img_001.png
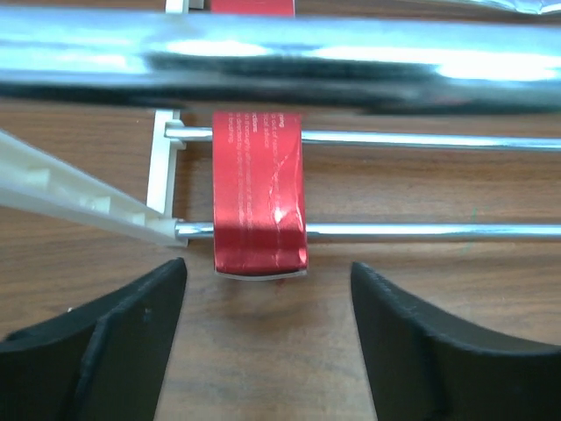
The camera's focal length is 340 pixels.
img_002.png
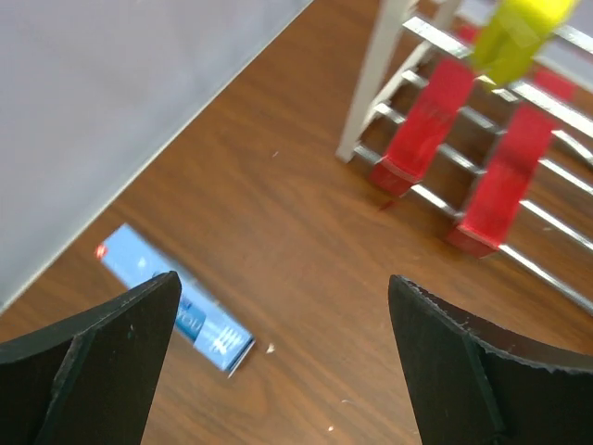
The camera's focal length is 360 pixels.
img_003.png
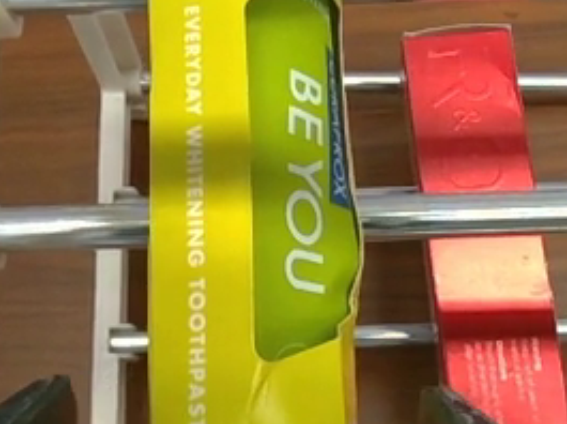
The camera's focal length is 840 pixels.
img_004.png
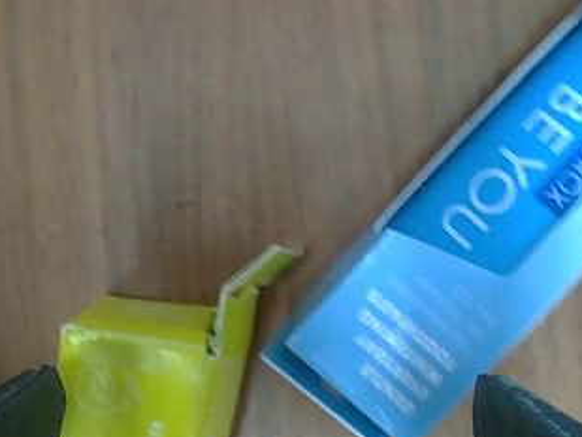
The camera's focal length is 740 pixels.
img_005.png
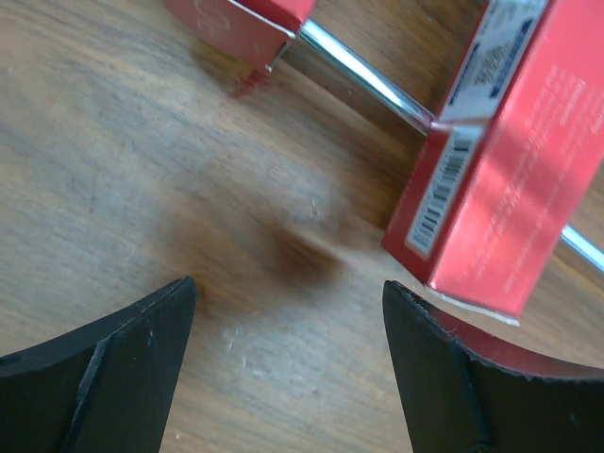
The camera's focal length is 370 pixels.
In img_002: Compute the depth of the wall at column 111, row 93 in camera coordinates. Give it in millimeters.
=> The wall at column 111, row 93 has a depth from the camera of 331mm.
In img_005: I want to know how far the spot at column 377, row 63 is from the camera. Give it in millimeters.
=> The range from the camera to the spot at column 377, row 63 is 167mm.
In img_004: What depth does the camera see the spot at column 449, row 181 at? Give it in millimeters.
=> The depth of the spot at column 449, row 181 is 165mm.
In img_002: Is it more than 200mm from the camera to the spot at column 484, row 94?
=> yes
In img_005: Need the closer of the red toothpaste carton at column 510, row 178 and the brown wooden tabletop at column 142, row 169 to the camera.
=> Of the red toothpaste carton at column 510, row 178 and the brown wooden tabletop at column 142, row 169, the lower depth value goes to the red toothpaste carton.
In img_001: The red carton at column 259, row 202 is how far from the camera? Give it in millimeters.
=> The distance from the camera to the red carton at column 259, row 202 comes out to 145mm.
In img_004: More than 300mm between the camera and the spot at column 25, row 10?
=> no
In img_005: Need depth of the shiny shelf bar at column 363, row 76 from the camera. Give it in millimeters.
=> The shiny shelf bar at column 363, row 76 sits 142mm from the camera.
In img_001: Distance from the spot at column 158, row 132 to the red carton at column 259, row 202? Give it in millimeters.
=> Measured in 3D, the distance from the red carton at column 259, row 202 to the spot at column 158, row 132 is 90mm.
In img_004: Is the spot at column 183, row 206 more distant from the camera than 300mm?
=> no
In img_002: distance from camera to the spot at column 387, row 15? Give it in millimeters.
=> The scene depth at the spot at column 387, row 15 is 226mm.
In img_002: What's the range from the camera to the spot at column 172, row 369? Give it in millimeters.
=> Seen from the camera, the spot at column 172, row 369 lies at a depth of 329mm.
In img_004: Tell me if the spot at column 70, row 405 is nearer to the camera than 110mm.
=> no
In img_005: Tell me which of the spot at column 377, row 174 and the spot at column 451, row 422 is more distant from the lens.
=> Seen from the camera, of the spot at column 377, row 174 and the spot at column 451, row 422 the further one is the spot at column 377, row 174.
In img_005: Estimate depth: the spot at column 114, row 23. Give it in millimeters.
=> Seen from the camera, the spot at column 114, row 23 lies at a depth of 142mm.
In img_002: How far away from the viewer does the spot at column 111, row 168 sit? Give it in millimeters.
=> The estimated depth of the spot at column 111, row 168 from the camera is 386mm.
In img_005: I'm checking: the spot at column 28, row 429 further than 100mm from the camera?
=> no
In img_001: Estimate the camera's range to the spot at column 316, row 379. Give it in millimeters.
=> Along the camera's viewing axis, the spot at column 316, row 379 is 205mm out.
